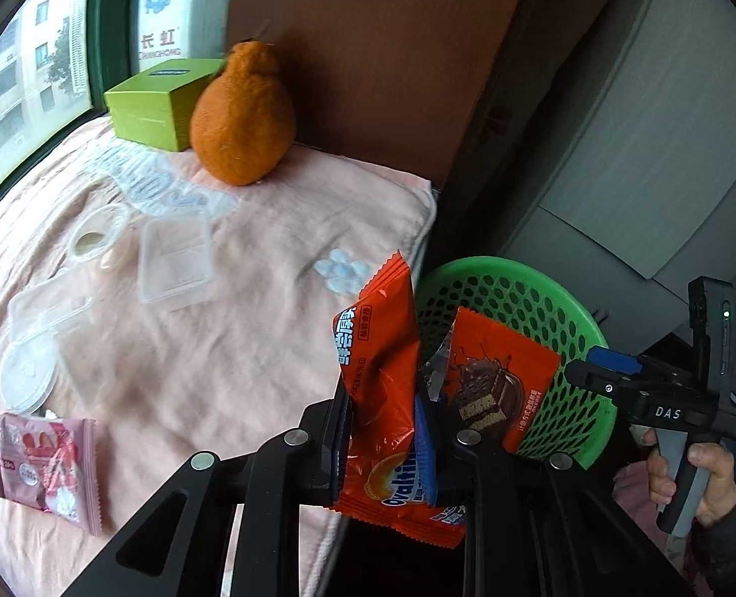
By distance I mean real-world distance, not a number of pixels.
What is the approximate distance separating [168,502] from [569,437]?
378mm

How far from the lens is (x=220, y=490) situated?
62 millimetres

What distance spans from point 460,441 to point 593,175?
581 mm

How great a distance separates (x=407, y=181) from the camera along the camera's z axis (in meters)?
0.32

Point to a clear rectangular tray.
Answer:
[176,258]

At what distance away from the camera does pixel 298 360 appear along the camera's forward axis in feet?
0.63

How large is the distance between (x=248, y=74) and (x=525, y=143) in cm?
58.8

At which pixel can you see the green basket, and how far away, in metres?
[569, 323], 0.339 metres

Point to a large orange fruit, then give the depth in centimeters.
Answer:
(243,117), 21.9 centimeters

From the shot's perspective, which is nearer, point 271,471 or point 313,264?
point 271,471

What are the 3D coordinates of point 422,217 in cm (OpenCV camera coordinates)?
(5.2, -7.8, 28.7)

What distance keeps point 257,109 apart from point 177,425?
254 mm

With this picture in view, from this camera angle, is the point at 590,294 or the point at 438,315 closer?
the point at 438,315

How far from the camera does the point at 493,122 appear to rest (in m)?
0.50

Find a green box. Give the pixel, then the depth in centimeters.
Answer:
(153, 105), 25.3 centimeters

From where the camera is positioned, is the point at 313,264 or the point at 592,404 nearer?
the point at 313,264

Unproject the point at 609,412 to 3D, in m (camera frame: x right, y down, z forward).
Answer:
(0.261, 0.123, 0.242)

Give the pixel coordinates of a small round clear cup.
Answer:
(95, 232)

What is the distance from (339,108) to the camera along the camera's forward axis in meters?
0.29

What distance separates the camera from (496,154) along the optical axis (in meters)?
0.56

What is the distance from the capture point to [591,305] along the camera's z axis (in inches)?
25.64

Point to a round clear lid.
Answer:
(26, 375)

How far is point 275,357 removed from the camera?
0.19 meters
